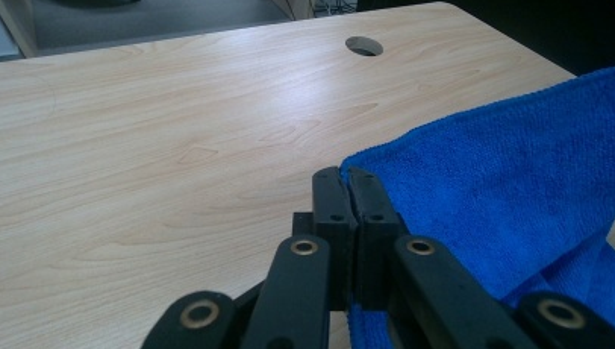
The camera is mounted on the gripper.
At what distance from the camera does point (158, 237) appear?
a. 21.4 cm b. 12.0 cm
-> a
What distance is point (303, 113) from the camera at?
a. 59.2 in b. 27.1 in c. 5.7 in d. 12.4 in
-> d
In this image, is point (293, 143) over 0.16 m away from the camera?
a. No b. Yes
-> b
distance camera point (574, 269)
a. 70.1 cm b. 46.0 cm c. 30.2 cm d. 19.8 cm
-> d
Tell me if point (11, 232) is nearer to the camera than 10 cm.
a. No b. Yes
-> a
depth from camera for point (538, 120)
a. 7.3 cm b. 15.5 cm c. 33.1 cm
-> b
